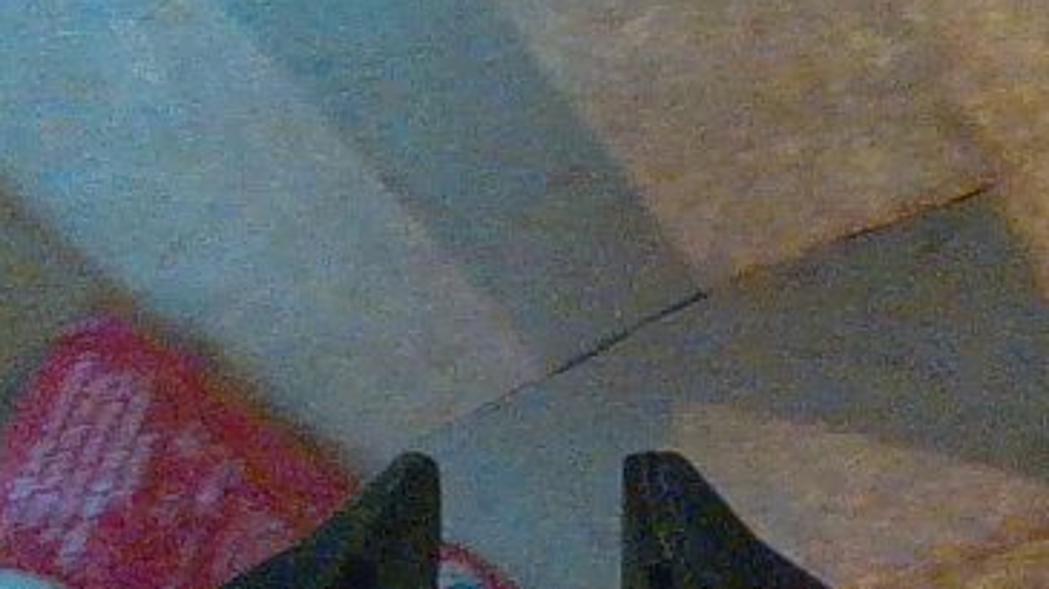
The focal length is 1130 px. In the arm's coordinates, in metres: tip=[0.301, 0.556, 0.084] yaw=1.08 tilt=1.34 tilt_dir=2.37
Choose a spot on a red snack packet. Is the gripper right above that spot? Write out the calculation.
Red snack packet: at (104, 512)
Going straight down, the gripper lands at: (271, 497)
Offset right in the image ≈ -0.028 m
Offset up in the image ≈ -0.006 m
Image right, in the arm's axes = (cos(yaw), sin(yaw)) = (cos(1.08), sin(1.08)) = (0.471, 0.882)
Image up, in the arm's axes = (-sin(yaw), cos(yaw)) = (-0.882, 0.471)
Move = offset right × image right + offset up × image up = -0.028 × (0.471, 0.882) + (-0.006) × (-0.882, 0.471) = (-0.008, -0.028) m
Target = tip + move = (0.301, 0.556) + (-0.008, -0.028) = (0.293, 0.528) m
Distance to move = √((-0.008)² + (-0.028)²) = 0.029 m
Lined up (within 0.02 m)? 0.029 ≥ 0.02, so no
